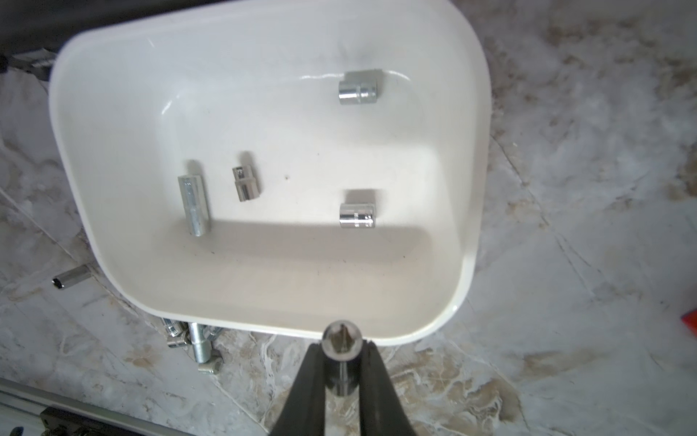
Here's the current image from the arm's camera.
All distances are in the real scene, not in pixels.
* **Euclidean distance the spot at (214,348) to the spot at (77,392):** 10.8 inches
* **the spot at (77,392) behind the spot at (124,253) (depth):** 6.8 inches
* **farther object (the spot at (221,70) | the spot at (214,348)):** The spot at (214,348)
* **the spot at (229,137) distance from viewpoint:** 7.6 inches
